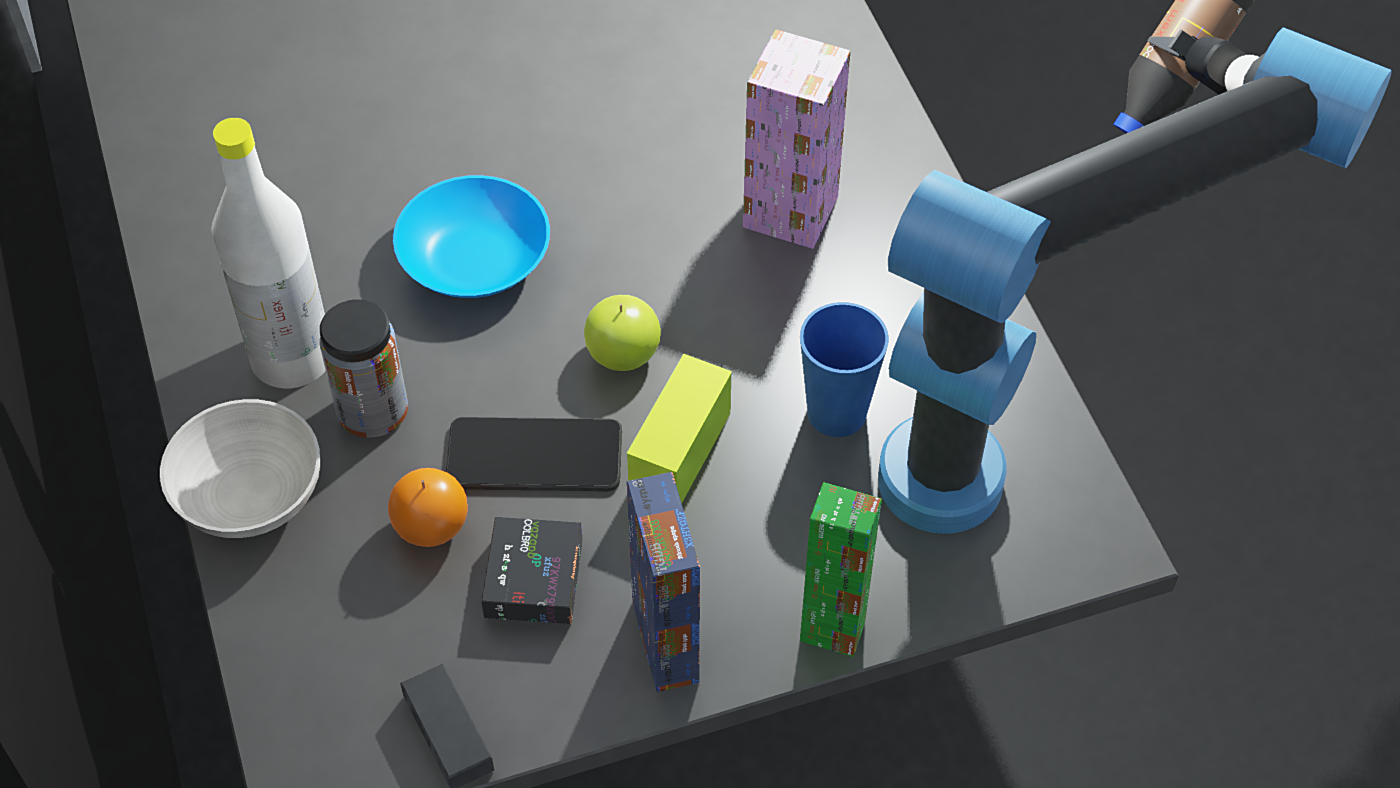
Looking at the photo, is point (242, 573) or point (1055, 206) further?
point (242, 573)

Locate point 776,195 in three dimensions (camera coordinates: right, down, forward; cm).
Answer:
(7.2, -18.6, 194.2)

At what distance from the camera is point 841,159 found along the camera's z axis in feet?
6.73

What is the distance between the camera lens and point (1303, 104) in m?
1.62

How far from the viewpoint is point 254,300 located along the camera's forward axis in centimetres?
178.3

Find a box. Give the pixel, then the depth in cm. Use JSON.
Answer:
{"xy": [794, 137], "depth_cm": 186.9}

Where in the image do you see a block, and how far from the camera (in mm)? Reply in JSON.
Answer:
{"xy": [682, 424], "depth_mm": 1787}

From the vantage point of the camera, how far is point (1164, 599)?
256.5 centimetres

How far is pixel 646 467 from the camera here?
1774mm

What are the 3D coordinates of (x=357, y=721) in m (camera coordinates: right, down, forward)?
(-0.280, 0.268, 1.693)

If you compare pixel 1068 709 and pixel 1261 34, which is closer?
pixel 1068 709

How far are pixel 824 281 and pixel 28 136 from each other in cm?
128.6

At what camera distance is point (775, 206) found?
1.96 meters

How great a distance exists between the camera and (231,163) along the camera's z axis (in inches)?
65.92

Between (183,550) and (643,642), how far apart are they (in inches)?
41.63

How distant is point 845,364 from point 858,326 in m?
0.05

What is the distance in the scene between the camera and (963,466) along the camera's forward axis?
175.3cm

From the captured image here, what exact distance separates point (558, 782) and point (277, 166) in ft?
2.68

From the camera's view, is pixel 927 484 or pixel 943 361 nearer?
pixel 943 361
